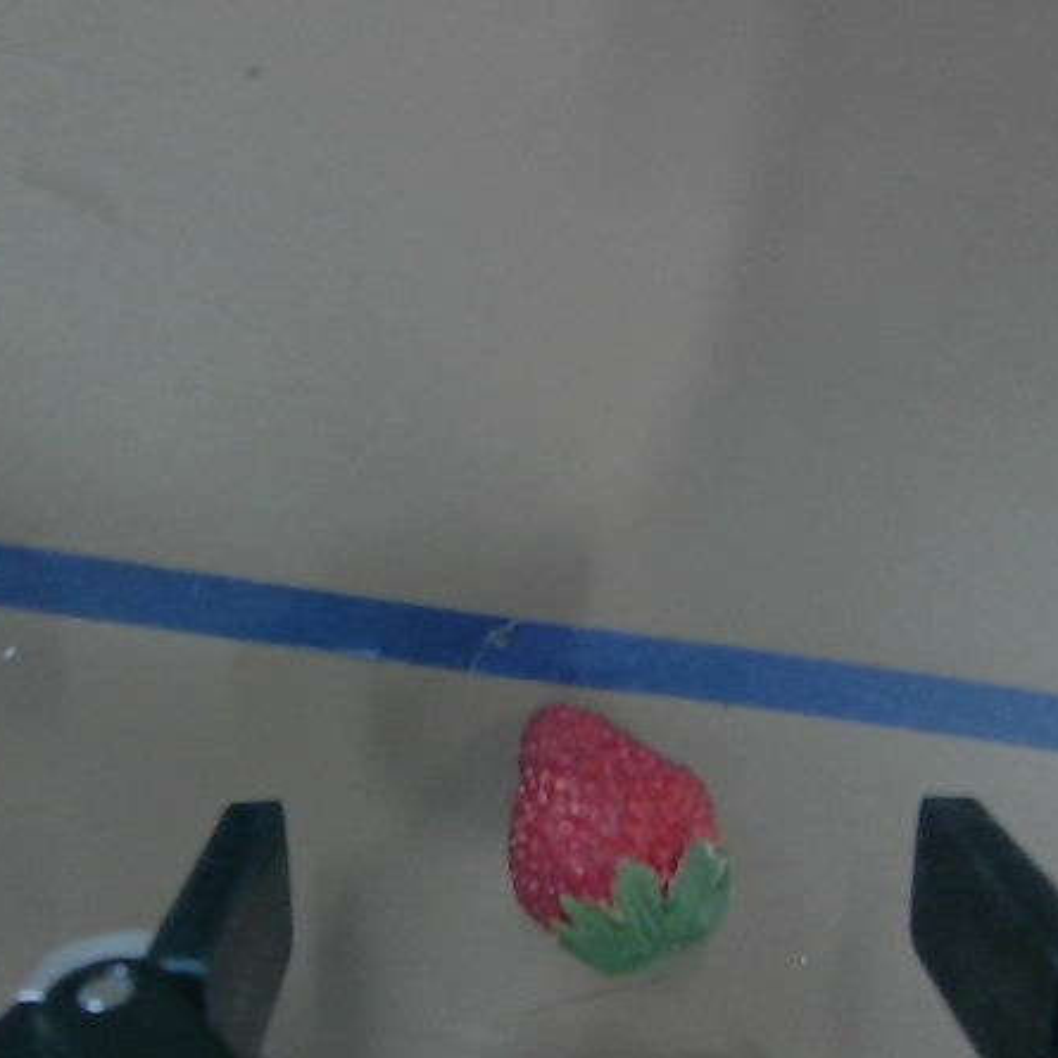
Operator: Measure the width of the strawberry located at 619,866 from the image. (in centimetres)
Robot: 3.5 centimetres.
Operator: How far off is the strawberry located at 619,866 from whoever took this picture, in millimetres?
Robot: 158 millimetres.
